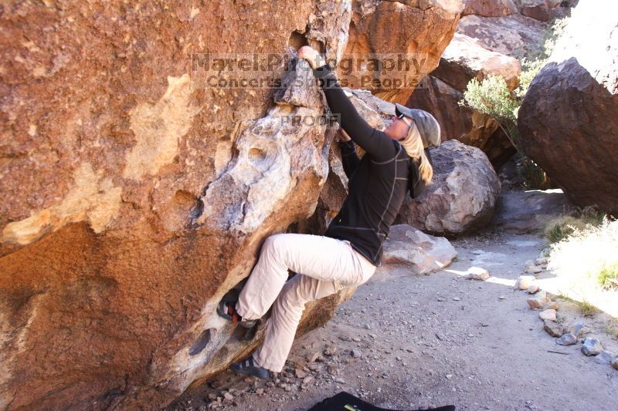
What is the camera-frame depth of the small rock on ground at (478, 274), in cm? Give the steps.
Opposite edges: (466, 272), (489, 275)
Real size parallel to the image plane ≈ 24.5 cm
Size in the image = √((489 − 466)² + (275 − 272)²) = 23 px
Focal length ≈ 500 px
Distance = focal length × real size ÷ size in the image = 500 × 24.5 ÷ 23 = 532.6 cm
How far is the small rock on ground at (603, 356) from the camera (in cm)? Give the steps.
Opposite edges: (594, 357), (613, 357)
Real size parallel to the image plane ≈ 12.7 cm
Size in the image = 613 − 594 = 19 px
Distance = focal length × real size ÷ size in the image = 500 × 12.7 ÷ 19 = 334.2 cm
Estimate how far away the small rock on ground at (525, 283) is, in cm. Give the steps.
Opposite edges: (516, 282), (533, 282)
Real size parallel to the image plane ≈ 16.5 cm
Size in the image = 533 − 516 = 17 px
Distance = focal length × real size ÷ size in the image = 500 × 16.5 ÷ 17 = 485.3 cm
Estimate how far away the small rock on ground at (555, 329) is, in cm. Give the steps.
Opposite edges: (543, 328), (563, 328)
Real size parallel to the image plane ≈ 15.3 cm
Size in the image = 563 − 543 = 20 px
Distance = focal length × real size ÷ size in the image = 500 × 15.3 ÷ 20 = 382.5 cm
